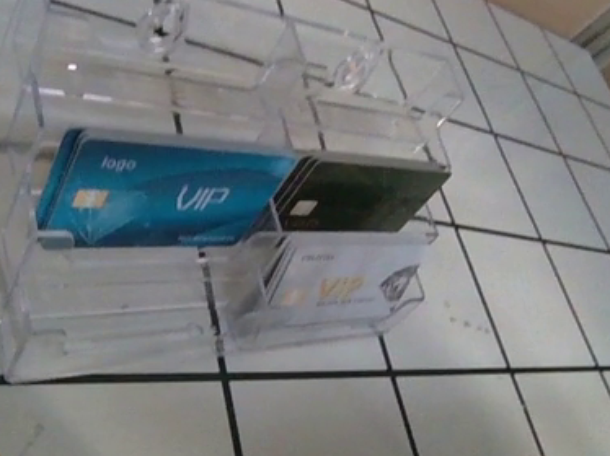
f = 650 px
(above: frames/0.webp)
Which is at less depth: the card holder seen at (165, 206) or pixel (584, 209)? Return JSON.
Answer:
{"answer": "card holder seen at (165, 206)"}
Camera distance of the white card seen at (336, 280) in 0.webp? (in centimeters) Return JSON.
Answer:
{"answer_cm": 28.7}
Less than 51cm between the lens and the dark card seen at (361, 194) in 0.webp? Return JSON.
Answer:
{"answer": true}
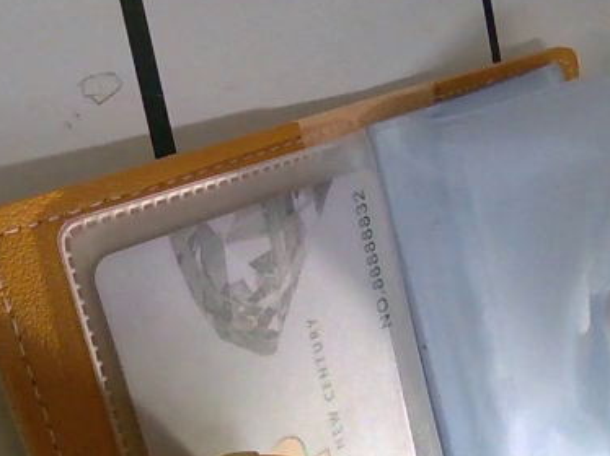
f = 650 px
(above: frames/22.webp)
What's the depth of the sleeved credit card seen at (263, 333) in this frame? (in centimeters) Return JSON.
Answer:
{"answer_cm": 9.8}
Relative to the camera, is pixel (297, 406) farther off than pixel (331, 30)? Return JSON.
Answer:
{"answer": false}
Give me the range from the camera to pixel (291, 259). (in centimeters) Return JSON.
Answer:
{"answer_cm": 10.2}
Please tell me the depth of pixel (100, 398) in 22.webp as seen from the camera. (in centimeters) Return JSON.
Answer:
{"answer_cm": 8.3}
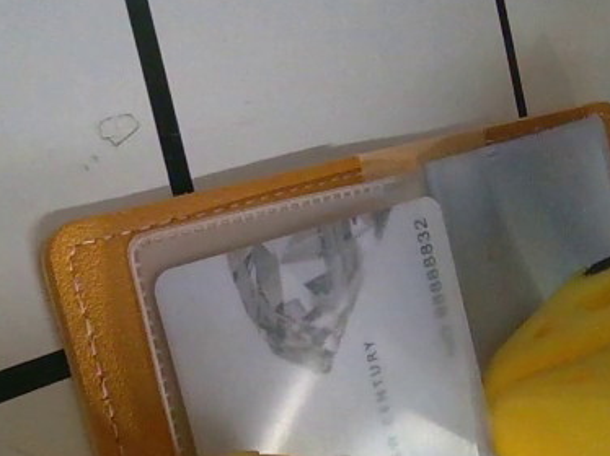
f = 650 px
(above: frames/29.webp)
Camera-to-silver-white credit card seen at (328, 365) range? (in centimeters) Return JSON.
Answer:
{"answer_cm": 10.2}
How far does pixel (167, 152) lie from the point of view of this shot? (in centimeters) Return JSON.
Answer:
{"answer_cm": 9.7}
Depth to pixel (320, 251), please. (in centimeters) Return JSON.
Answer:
{"answer_cm": 10.5}
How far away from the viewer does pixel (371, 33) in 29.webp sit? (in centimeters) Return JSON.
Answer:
{"answer_cm": 13.0}
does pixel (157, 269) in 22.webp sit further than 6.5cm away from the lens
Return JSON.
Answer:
{"answer": true}
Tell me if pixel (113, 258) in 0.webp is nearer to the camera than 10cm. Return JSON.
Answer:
{"answer": false}
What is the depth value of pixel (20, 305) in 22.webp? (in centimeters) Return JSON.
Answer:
{"answer_cm": 7.6}
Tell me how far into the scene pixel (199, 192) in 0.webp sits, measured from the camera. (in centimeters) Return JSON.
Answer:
{"answer_cm": 23.3}
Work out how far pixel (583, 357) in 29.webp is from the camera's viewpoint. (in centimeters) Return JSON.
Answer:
{"answer_cm": 11.5}
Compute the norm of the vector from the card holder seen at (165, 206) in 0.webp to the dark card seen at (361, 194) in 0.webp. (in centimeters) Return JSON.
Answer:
{"answer_cm": 9.2}
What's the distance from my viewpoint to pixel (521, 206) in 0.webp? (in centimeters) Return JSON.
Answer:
{"answer_cm": 50.5}
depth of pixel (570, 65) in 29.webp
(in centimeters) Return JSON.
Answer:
{"answer_cm": 18.2}
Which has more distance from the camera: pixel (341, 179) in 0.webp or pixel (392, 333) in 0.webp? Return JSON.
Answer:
{"answer": "pixel (392, 333) in 0.webp"}
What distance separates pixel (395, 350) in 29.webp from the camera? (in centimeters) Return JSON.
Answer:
{"answer_cm": 11.0}
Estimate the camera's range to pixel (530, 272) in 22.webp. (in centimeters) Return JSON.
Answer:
{"answer_cm": 13.1}
